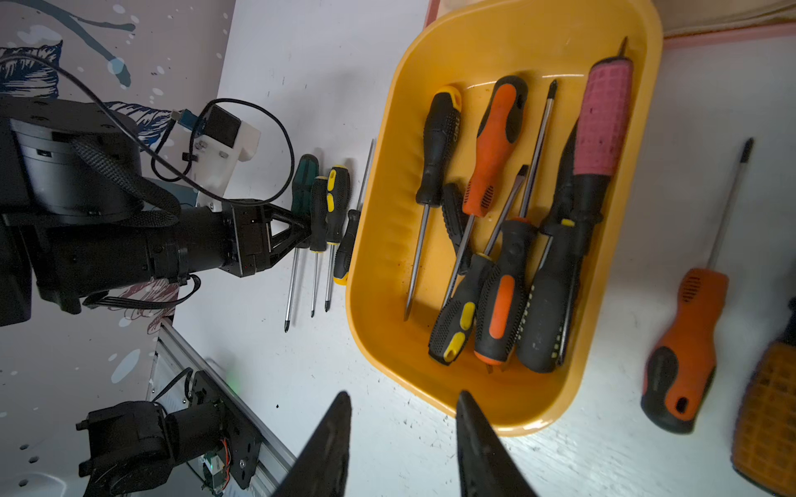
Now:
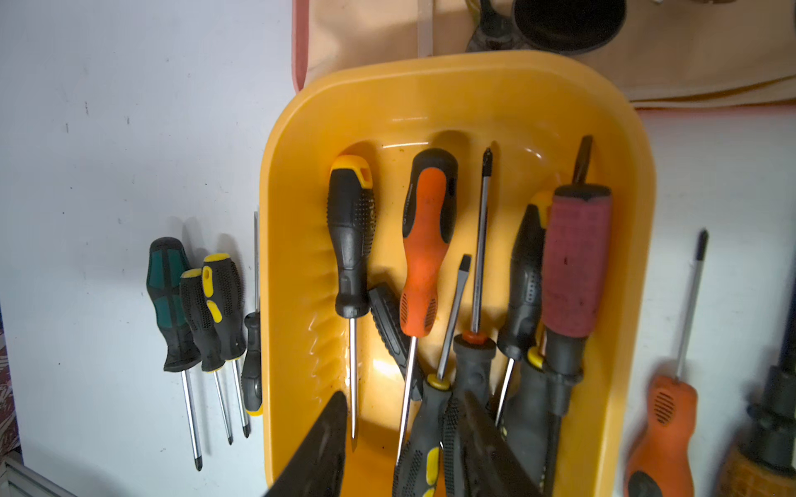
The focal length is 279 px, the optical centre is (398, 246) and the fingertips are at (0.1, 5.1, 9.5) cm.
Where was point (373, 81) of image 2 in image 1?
[476, 13]
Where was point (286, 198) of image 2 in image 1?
[400, 111]
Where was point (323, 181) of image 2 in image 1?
[427, 105]
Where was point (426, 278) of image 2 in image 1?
[489, 167]
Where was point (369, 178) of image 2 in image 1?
[459, 104]
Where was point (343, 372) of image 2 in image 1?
[409, 259]
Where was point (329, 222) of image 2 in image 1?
[425, 131]
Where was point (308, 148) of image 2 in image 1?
[421, 77]
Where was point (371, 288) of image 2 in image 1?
[445, 186]
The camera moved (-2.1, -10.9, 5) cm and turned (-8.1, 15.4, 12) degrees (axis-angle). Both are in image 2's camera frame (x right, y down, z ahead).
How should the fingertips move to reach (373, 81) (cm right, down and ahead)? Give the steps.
In image 1: (476, 13)
Lens distortion: small, but non-square pixels can throw off triangulation
Estimated depth ≈ 11.8 cm
Right of the camera ≈ -1.0 cm
Down from the camera ≈ -6.5 cm
From the fingertips = (right, down, depth) - fingertips = (-1.0, -6.5, 11.8) - (0.1, 5.1, 9.5) = (-1.1, -11.6, 2.3) cm
Between the fingers? no
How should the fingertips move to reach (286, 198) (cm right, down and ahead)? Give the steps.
In image 1: (400, 111)
Lens distortion: small, but non-square pixels can throw off triangulation
Estimated depth ≈ 14.9 cm
Right of the camera ≈ -6.0 cm
Down from the camera ≈ -2.4 cm
From the fingertips = (right, down, depth) - fingertips = (-6.0, -2.4, 14.9) - (0.1, 5.1, 9.5) = (-6.1, -7.5, 5.4) cm
Between the fingers? no
